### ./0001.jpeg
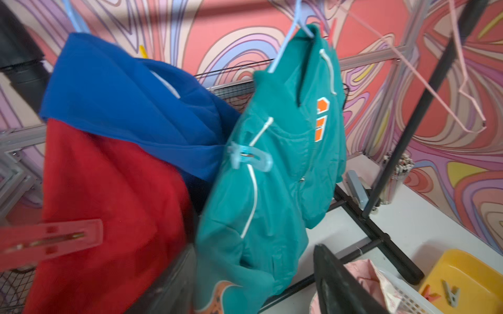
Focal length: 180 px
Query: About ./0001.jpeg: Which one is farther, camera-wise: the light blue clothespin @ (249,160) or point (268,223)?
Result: Point (268,223)
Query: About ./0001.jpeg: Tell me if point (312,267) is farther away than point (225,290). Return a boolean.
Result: True
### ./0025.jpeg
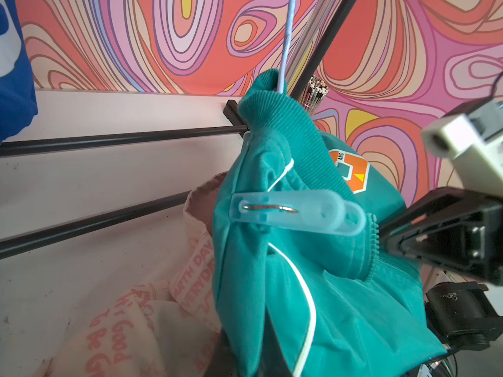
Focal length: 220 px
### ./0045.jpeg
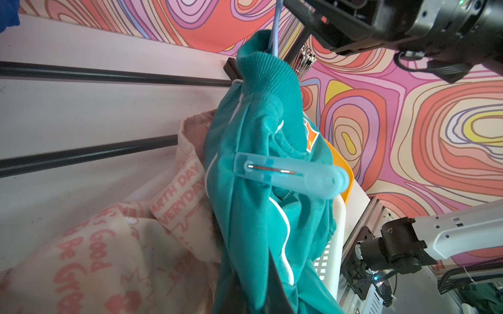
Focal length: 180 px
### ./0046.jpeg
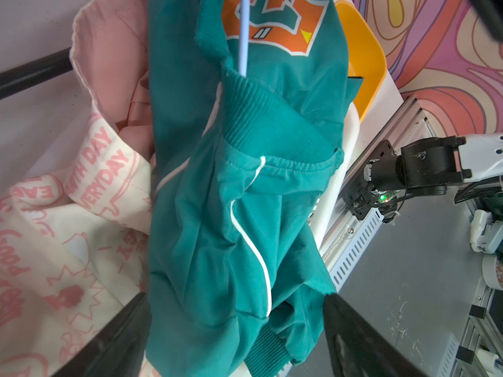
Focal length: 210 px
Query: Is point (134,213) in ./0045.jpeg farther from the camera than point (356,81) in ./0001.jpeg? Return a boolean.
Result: False
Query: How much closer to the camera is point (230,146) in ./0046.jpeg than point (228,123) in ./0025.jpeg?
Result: 0.541 metres
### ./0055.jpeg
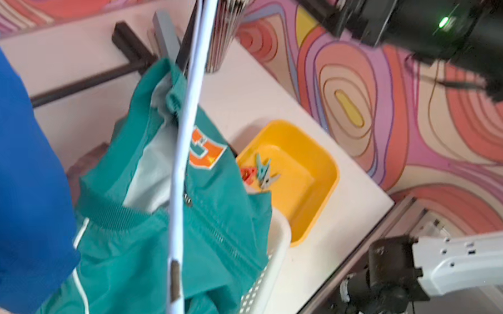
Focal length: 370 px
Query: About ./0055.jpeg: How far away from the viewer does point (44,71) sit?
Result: Roughly 0.656 metres
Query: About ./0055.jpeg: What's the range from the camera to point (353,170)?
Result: Roughly 0.881 metres
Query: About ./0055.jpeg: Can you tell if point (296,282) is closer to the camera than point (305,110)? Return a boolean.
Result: True
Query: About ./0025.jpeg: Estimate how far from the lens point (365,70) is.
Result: Roughly 0.688 metres
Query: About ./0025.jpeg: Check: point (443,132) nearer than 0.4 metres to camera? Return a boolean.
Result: True
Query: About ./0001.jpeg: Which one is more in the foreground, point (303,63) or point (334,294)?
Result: Point (334,294)
